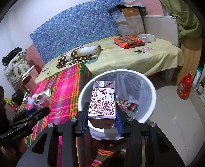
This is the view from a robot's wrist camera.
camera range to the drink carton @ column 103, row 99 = 4.3 in
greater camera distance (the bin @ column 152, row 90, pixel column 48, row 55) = Pixel column 48, row 55
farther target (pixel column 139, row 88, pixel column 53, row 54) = Pixel column 53, row 54
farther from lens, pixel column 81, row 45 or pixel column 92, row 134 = Pixel column 81, row 45
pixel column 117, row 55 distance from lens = 23.8 in
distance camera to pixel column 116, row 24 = 39.5 in
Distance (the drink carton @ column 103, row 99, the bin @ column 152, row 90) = 6.6 in
